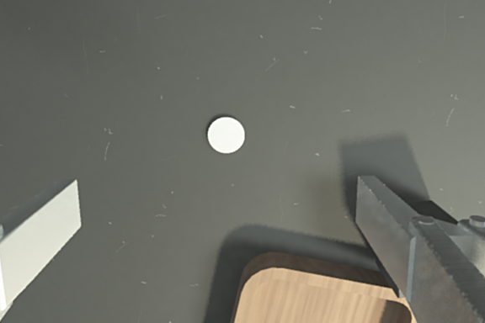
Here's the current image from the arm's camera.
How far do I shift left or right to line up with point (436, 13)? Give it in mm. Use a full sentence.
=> Seen from the wrist camera, point (436, 13) is offset from the fingertips by 131mm right.
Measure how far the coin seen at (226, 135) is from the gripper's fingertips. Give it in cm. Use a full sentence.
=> The distance from the fingertips to the coin seen at (226, 135) is 10.1cm.
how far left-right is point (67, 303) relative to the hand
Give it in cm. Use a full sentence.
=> Taken left-right from the claw, point (67, 303) is located 11.4cm left.
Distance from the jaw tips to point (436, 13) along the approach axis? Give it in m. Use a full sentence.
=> The along-axis distance from the fingertips to point (436, 13) works out to 0.104m.
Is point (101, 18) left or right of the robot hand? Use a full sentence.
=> With the gripper as reference, point (101, 18) sits to the left.
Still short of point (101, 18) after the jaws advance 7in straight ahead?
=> nope
